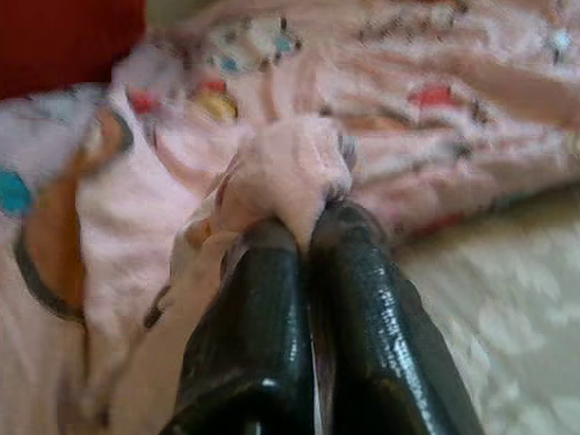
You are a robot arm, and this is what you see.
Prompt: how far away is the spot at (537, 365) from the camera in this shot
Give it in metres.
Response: 0.341 m

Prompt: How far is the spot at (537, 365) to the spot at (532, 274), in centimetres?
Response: 9.0 cm

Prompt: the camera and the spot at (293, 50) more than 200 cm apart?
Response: no

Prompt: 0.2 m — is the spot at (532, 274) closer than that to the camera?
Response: no

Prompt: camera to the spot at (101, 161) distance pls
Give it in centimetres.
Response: 33.8 cm

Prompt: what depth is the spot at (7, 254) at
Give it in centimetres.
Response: 32.0 cm

